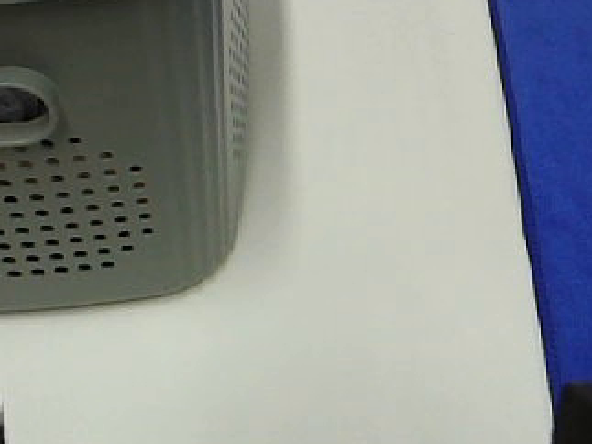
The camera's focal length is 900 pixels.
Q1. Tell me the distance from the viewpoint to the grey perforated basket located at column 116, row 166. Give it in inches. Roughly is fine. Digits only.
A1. 14

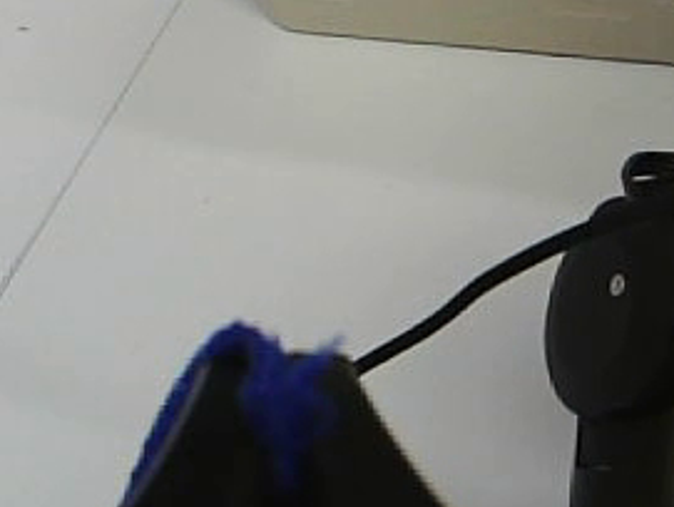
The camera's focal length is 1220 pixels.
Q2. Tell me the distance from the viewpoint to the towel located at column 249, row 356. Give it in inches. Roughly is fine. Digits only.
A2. 5

